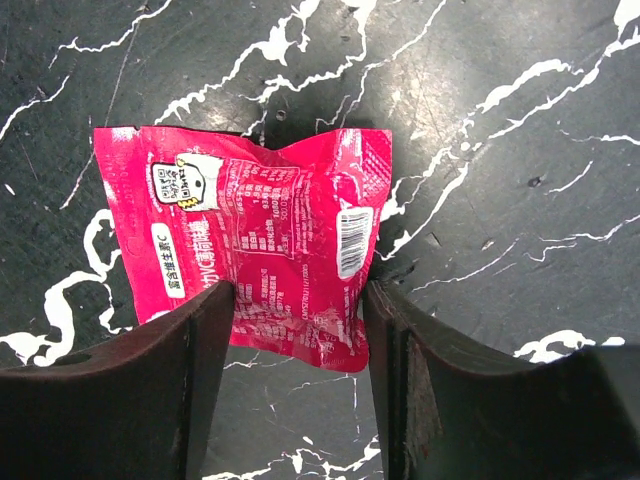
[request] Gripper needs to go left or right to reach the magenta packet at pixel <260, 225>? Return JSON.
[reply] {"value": "left"}
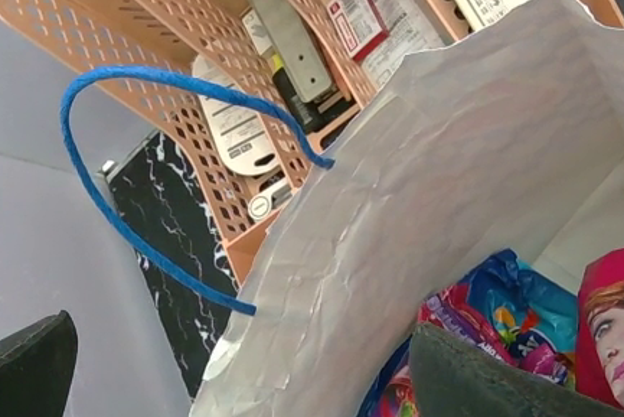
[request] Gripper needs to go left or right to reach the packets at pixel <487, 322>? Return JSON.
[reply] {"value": "right"}
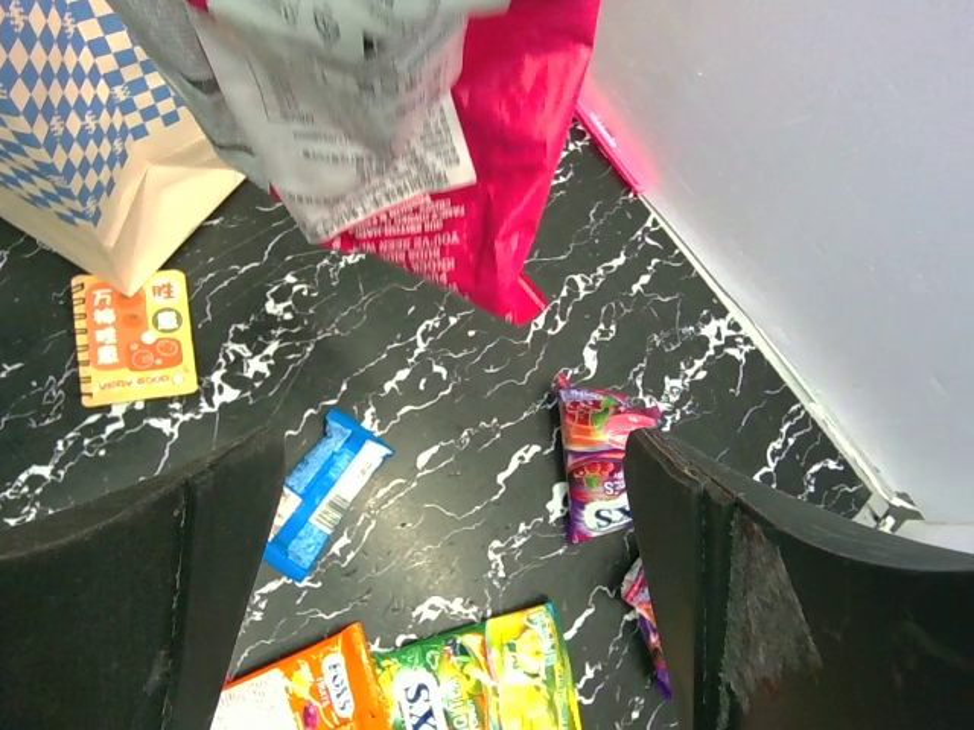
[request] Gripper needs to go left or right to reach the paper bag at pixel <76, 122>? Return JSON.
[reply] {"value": "left"}
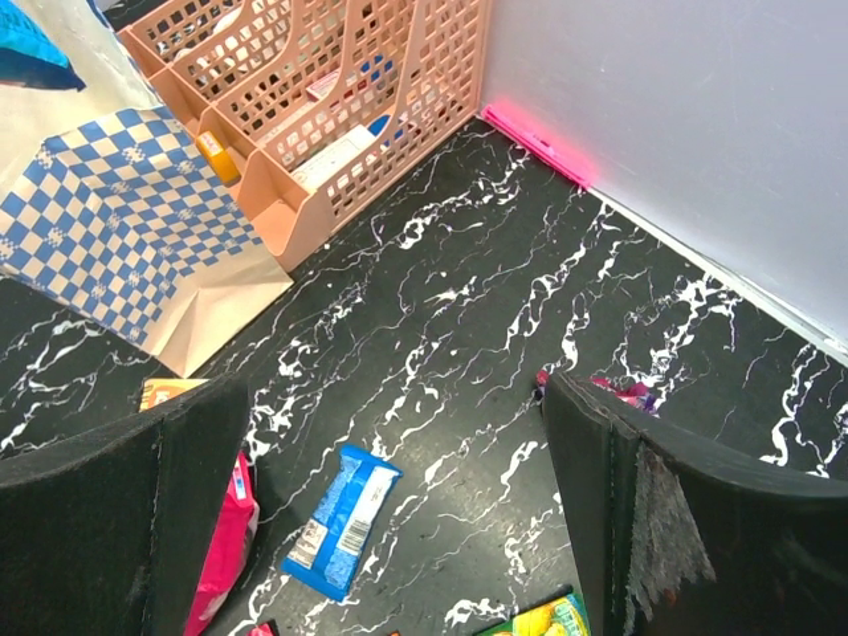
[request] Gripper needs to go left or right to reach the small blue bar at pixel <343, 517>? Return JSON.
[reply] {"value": "left"}
